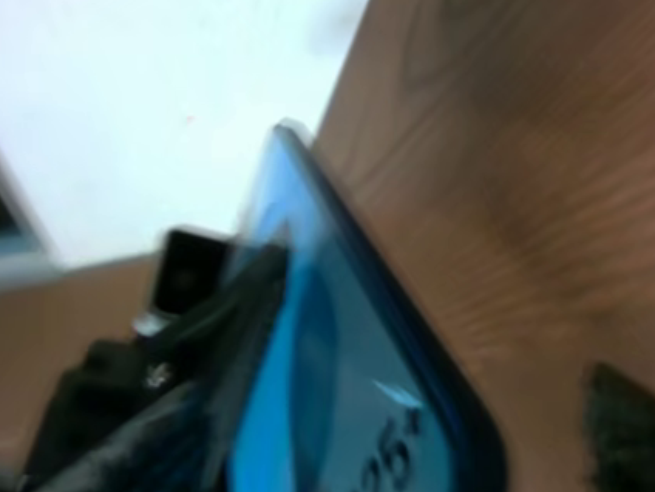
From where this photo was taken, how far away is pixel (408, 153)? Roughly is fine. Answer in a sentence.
Pixel (408, 153) sits about 18 inches away.

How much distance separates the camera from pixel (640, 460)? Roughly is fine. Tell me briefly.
About 3 inches from the camera.

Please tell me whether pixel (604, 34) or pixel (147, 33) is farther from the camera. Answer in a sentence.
My answer is pixel (147, 33).

